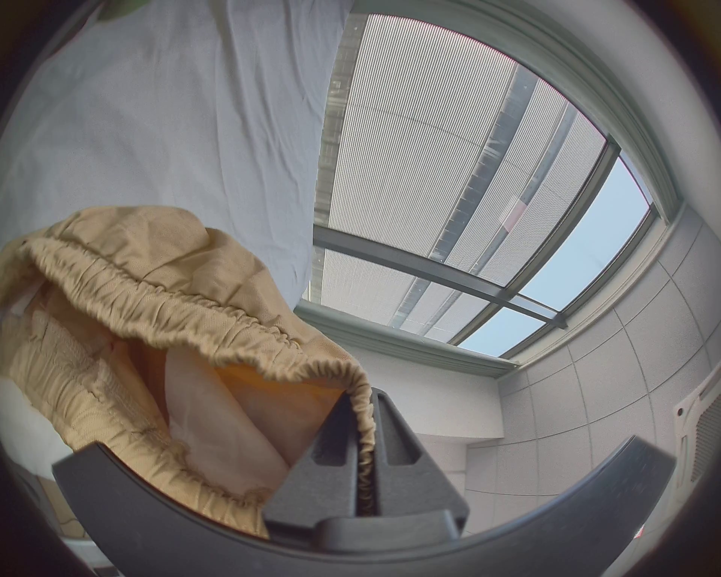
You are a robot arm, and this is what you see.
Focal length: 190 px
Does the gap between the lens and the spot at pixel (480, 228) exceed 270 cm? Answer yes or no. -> no
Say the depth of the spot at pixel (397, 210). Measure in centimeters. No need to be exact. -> 121 cm
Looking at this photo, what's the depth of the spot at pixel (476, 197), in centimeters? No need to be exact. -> 102 cm
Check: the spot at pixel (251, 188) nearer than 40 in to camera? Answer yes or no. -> yes
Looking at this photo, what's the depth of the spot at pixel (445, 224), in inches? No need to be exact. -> 47 in
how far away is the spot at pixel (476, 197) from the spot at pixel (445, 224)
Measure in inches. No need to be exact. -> 11 in
